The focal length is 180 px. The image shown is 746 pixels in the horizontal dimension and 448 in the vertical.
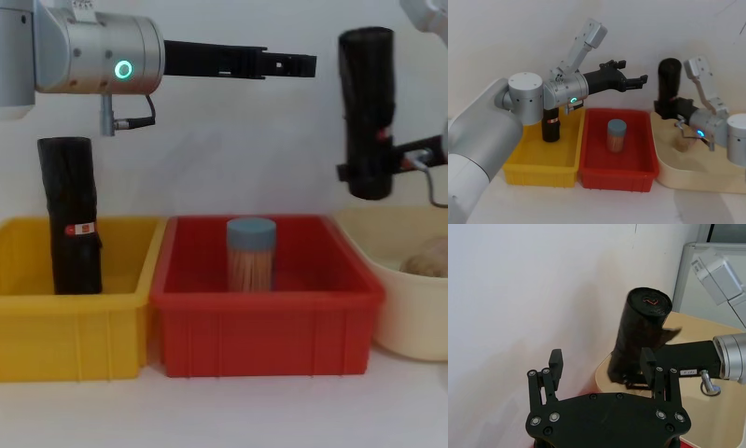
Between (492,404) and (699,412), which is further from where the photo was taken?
(699,412)

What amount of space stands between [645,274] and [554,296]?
0.966ft

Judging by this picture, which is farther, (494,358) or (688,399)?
(688,399)

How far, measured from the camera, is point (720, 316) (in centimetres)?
68.1

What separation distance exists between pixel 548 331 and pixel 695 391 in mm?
362

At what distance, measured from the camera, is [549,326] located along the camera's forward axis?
8.78 inches

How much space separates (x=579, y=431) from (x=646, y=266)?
415 mm

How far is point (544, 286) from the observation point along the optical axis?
20.0 centimetres

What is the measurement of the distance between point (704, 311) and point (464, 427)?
781 mm

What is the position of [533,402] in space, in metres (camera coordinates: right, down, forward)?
(-0.045, 0.047, 0.130)

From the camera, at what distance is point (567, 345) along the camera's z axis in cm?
26.4

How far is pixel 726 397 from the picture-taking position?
1.231ft

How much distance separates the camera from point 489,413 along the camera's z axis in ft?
0.615

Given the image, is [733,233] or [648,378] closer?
[648,378]

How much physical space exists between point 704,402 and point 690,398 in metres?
0.027

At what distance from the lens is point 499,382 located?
0.187 meters

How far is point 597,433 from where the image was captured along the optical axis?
0.093 m

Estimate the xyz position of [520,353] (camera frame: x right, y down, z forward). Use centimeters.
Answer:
(-8.3, 1.8, 19.9)

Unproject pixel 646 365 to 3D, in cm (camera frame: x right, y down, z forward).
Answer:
(4.3, 2.4, 15.7)

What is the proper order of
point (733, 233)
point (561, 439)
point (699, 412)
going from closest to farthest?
point (561, 439), point (699, 412), point (733, 233)

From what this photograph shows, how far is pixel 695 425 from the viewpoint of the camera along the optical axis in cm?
34.8

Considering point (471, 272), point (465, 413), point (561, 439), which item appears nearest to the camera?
point (561, 439)

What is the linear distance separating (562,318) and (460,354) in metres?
0.119
